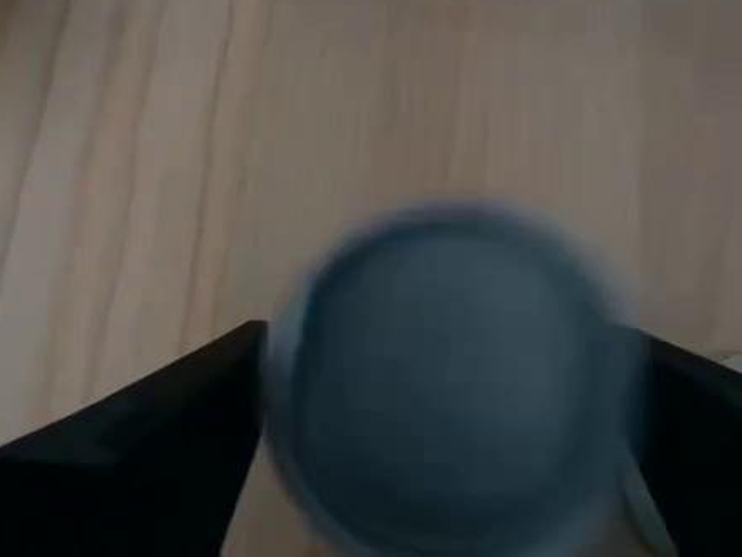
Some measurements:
| measured fingertip distance to the small blue-grey-topped can at (451,357) | 0.2cm. |
